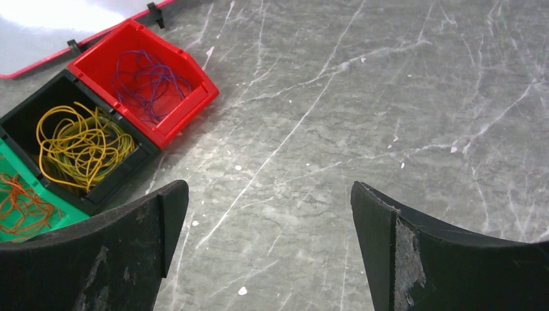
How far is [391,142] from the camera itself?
0.398 meters

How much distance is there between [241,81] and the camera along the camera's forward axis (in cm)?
46.3

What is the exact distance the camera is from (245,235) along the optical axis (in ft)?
1.194

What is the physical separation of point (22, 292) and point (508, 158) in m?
0.481

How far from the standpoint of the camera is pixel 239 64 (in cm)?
47.8

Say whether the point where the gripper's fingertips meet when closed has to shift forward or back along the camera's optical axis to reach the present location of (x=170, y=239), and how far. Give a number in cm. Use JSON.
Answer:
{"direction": "back", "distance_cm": 2.1}

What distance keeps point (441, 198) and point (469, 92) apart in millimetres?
178

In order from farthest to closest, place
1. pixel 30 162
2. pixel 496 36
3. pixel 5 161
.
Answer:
pixel 496 36, pixel 5 161, pixel 30 162

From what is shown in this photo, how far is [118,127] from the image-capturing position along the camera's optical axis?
0.425 meters

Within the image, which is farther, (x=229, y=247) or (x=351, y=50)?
(x=351, y=50)

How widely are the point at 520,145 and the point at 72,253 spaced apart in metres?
0.493

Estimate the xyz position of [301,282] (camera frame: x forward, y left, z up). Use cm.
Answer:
(33.6, -2.6, -15.4)

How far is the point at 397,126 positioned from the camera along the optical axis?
1.334 feet

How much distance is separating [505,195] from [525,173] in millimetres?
44

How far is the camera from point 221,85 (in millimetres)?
463

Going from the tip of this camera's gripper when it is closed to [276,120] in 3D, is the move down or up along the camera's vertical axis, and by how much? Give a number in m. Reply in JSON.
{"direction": "up", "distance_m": 0.069}

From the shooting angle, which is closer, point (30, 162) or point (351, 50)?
point (30, 162)

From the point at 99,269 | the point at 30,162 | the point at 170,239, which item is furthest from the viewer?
the point at 30,162

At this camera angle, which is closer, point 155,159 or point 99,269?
point 99,269

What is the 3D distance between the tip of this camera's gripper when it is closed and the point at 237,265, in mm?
239

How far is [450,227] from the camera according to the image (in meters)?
0.084

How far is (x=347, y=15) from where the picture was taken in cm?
50.0

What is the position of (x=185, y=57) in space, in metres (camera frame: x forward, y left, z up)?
(0.390, 0.131, 0.134)

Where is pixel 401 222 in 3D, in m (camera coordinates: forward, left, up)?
(0.088, -0.038, -0.021)

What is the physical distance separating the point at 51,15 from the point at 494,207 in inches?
29.21

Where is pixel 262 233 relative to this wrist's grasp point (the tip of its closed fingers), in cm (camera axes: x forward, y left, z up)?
(21.4, 1.6, -8.4)

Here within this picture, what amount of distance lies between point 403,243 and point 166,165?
0.386 meters
